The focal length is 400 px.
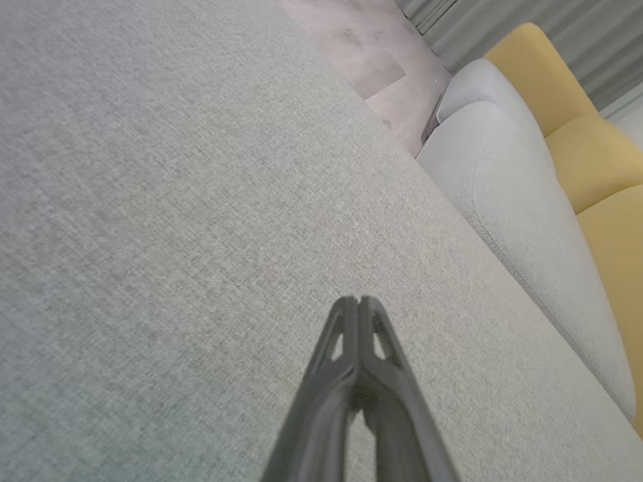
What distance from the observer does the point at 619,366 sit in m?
0.655

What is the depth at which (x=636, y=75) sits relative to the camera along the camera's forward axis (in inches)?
112.08

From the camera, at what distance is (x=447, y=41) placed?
10.588 ft

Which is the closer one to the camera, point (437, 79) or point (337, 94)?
point (337, 94)

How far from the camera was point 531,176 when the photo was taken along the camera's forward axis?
92.4cm

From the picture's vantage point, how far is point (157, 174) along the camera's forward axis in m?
0.164

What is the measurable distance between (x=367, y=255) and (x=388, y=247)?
0.082 feet

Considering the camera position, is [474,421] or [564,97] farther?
[564,97]

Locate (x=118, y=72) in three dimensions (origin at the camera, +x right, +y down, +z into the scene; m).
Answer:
(-0.087, -0.072, 0.182)

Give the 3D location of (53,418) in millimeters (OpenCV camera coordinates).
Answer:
(-70, 46, 104)

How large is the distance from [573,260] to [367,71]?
1.294m

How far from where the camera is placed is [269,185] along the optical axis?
0.203 m

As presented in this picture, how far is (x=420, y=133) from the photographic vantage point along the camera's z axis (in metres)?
1.793

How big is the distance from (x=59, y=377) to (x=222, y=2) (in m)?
0.275

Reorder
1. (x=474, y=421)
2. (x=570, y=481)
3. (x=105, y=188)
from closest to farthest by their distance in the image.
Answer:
1. (x=105, y=188)
2. (x=474, y=421)
3. (x=570, y=481)

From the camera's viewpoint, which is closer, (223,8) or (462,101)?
(223,8)

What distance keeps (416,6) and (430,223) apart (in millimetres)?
3469

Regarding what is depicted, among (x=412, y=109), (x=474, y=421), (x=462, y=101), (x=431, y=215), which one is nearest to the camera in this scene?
(x=474, y=421)

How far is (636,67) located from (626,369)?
318.1 cm

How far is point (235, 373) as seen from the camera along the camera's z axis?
138mm

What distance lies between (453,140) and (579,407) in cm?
83.9

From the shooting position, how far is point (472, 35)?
3.147m

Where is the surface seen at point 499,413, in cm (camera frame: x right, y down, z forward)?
(10.7, 10.3, 22.1)
